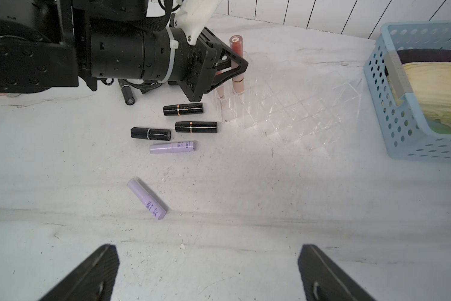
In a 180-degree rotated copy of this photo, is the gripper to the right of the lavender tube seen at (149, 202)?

No.

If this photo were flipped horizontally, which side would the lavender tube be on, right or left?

Right.

